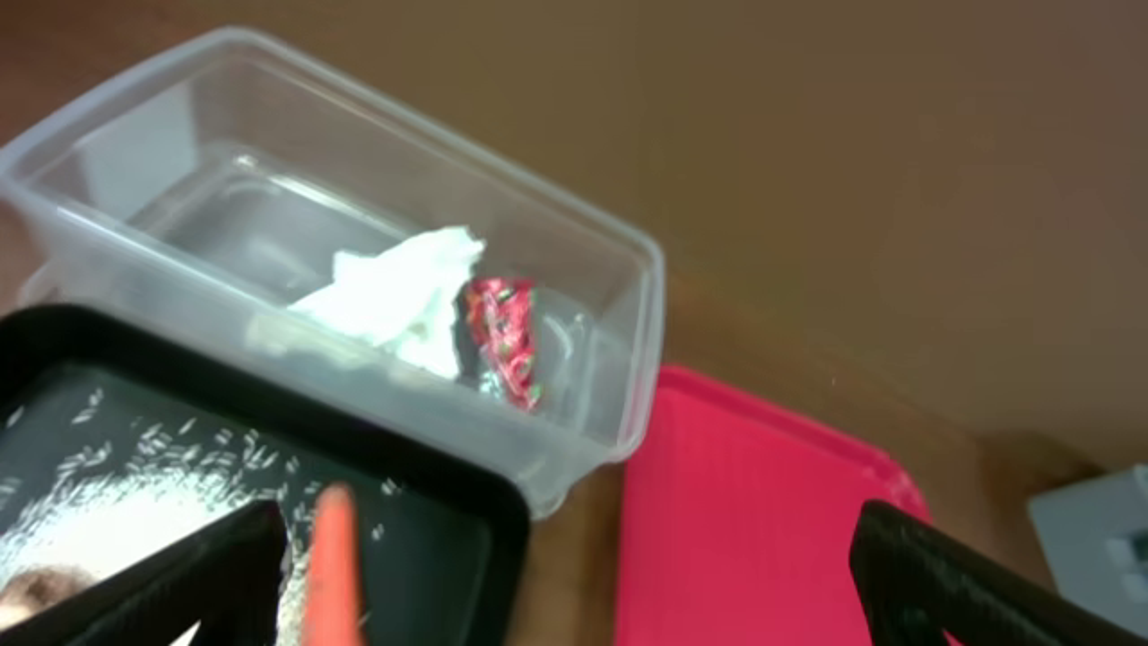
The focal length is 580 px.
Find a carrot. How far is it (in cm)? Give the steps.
Position in the image: (332, 609)
Edges: (309, 565), (357, 565)
Size in the image = 357 − 309 = 48 px
Physical size ≈ 2.2 cm
Distance = focal length × physical size ÷ size in the image = 580 × 2.2 ÷ 48 = 26.6 cm
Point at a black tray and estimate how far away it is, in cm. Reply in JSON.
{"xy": [104, 388], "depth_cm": 29.7}
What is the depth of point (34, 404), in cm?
28.0
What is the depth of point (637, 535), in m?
0.384
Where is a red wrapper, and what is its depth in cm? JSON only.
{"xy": [499, 296], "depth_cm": 42.9}
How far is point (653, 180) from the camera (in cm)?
51.5
